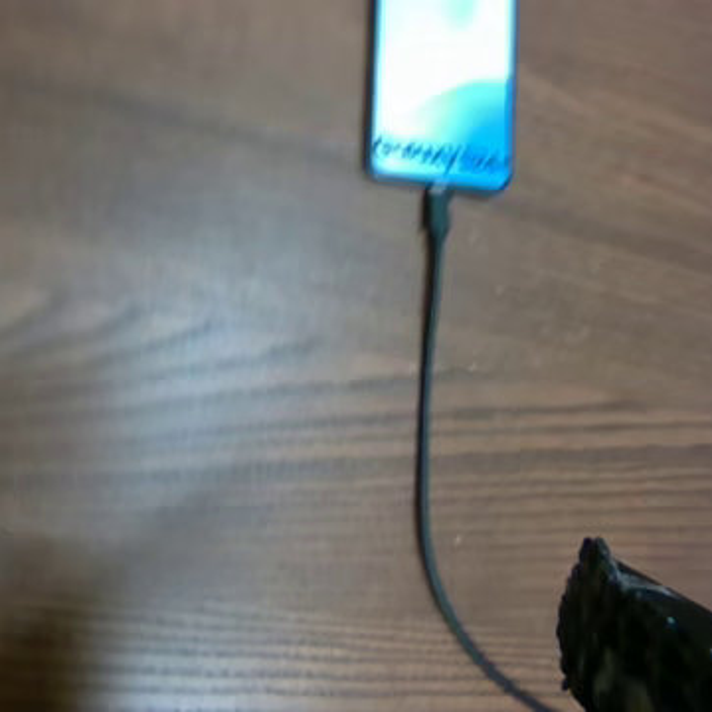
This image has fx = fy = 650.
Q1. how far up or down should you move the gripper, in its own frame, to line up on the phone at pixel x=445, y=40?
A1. Up by 7.4 cm

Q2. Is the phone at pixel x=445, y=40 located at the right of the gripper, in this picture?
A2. Yes

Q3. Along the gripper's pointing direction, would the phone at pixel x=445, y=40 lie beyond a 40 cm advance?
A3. No

